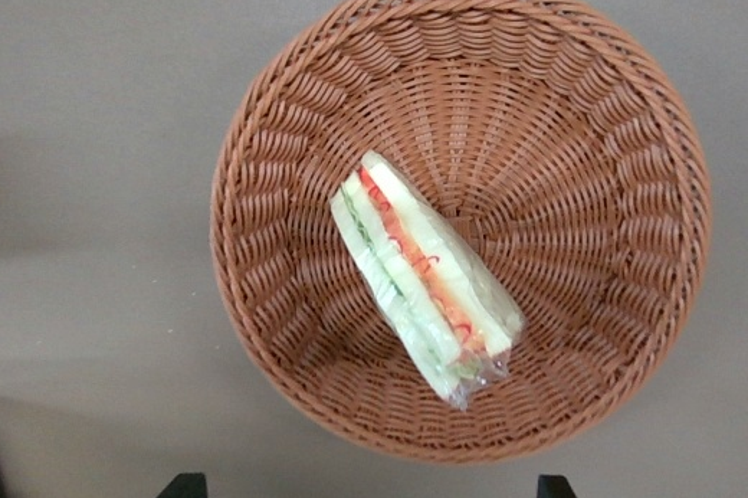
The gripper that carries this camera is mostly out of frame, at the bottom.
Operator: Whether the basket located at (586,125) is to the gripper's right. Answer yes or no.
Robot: yes
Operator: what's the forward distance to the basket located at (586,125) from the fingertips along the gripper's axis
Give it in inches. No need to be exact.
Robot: 8 in
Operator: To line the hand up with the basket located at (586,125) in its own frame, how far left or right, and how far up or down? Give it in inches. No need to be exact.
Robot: right 5 in, up 5 in
